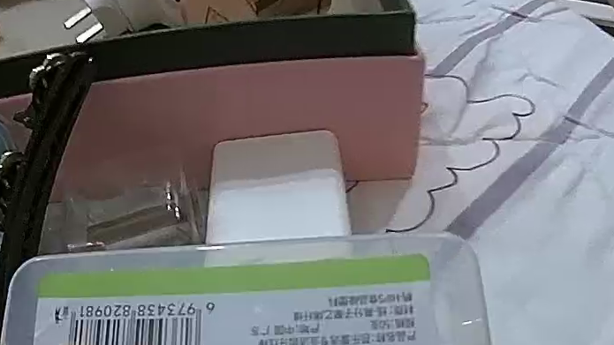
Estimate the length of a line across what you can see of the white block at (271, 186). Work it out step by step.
Real span ≈ 3.8 cm
Edges: (210, 191), (344, 182)
Apparent span = √((344 - 210)² + (191 - 182)²) = 134 px
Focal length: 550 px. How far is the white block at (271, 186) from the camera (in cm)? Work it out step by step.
Distance from the camera = focal length · real span / apparent span = 550 · 3.8 / 134 = 15.6 cm
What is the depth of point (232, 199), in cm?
15.1
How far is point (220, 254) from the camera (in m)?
0.094
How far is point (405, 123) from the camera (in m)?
0.162
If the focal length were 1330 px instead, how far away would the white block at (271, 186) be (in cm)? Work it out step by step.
Distance from the camera = focal length · real span / apparent span = 1330 · 3.8 / 134 = 37.7 cm
